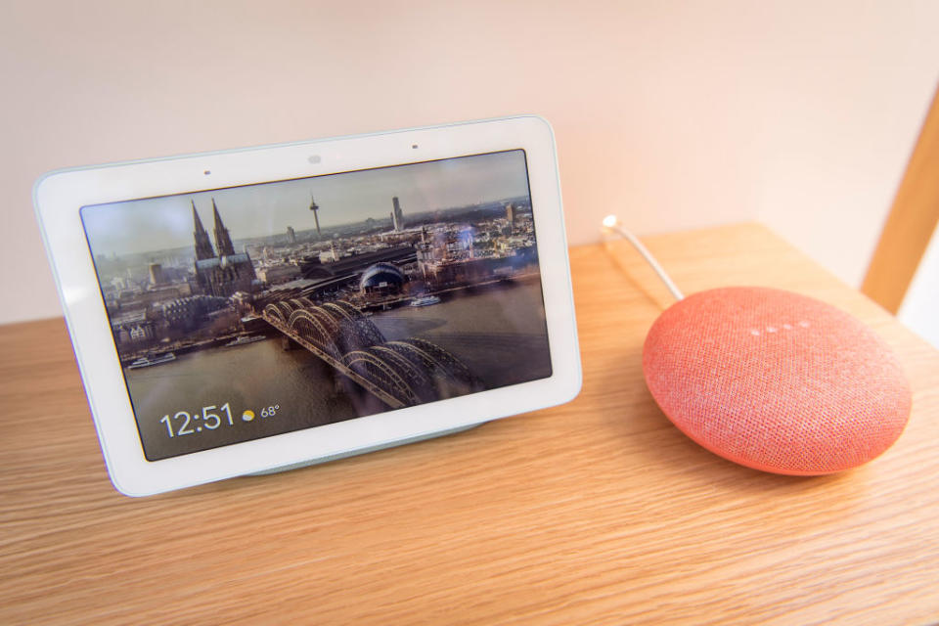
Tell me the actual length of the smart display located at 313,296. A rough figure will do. approximately 175 millimeters
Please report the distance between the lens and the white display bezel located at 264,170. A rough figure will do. approximately 222 millimeters
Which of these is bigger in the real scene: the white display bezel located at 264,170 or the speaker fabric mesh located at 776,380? the white display bezel
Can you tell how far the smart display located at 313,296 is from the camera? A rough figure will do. approximately 226 millimeters
